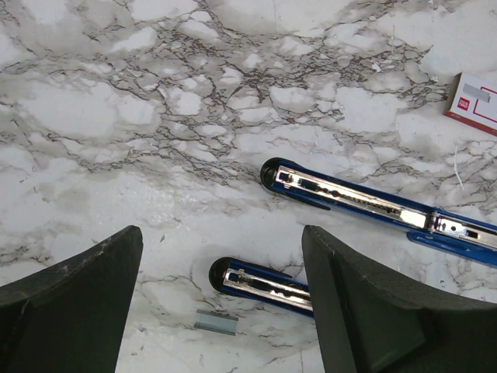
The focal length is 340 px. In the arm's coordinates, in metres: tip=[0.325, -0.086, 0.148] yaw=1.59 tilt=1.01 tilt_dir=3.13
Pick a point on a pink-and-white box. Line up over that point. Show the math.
Pink-and-white box: at (488, 105)
Where the gripper would land: (223, 234)
Error right in the image ≈ 0.233 m
Error up in the image ≈ 0.111 m
Image right, in the arm's axes = (cos(yaw), sin(yaw)) = (cos(1.59), sin(1.59)) = (-0.019, 1.000)
Image up, in the arm's axes = (-sin(yaw), cos(yaw)) = (-1.000, -0.019)
Move = error right × image right + error up × image up = 0.233 × (-0.019, 1.000) + 0.111 × (-1.000, -0.019) = (-0.115, 0.231) m
Goal = tip + move = (0.325, -0.086) + (-0.115, 0.231) = (0.210, 0.145) m
Distance to move = √((-0.115)² + 0.231²) = 0.258 m
Lined up to begin with (within 0.02 m)? 0.258 ≥ 0.02, so no
